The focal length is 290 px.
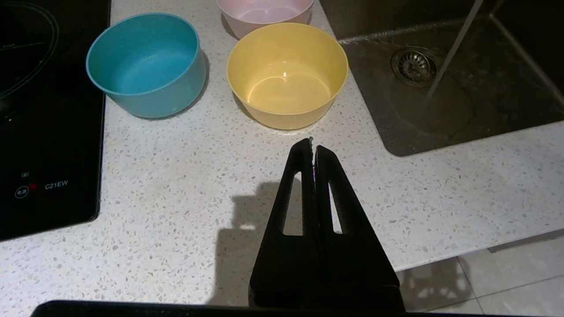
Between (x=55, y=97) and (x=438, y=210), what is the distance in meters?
0.411

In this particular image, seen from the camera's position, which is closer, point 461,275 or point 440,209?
point 440,209

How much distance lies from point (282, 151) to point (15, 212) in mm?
249

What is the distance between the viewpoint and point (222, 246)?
0.242 meters

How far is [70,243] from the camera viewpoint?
245 mm

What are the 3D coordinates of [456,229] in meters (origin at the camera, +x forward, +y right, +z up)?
(0.246, 0.152, -0.059)

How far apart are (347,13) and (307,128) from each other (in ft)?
1.348

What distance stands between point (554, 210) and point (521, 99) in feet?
1.407

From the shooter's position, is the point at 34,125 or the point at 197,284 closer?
the point at 197,284

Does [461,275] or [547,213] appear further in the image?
[461,275]

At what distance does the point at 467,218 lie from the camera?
0.820ft

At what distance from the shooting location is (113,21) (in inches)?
14.47

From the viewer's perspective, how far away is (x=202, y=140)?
0.288m

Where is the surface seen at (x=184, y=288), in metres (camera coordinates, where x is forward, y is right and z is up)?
(0.228, -0.078, -0.102)

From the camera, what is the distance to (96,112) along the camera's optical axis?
0.992ft

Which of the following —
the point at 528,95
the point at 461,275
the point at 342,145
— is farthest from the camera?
the point at 461,275

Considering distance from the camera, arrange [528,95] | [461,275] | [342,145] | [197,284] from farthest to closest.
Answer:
[461,275], [528,95], [342,145], [197,284]

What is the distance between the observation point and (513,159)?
276mm

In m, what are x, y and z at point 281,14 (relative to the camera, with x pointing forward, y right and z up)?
(0.370, 0.000, 0.192)

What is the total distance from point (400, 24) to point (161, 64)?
0.544m

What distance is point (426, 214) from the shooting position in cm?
25.0

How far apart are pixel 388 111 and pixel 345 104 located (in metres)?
0.298

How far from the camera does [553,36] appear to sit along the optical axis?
55.6cm
